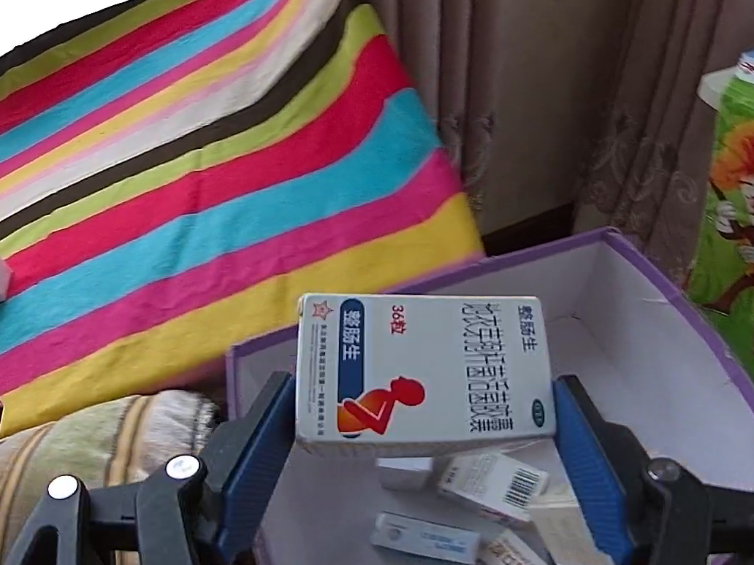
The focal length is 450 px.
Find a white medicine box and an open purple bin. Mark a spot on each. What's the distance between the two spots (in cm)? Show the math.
White medicine box: at (427, 372), depth ≈ 10.9 cm
Open purple bin: at (675, 317), depth ≈ 29.3 cm
Difference across the image ≈ 18.4 cm
Depth difference = 29.3 - 10.9 = 18.4 cm
Total distance = sqrt(difference across the image^2 + depth difference^2) = sqrt(18.4^2 + 18.4^2) = 26.0 cm
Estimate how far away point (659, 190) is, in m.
0.808
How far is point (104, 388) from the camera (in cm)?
23.6
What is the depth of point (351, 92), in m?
0.401
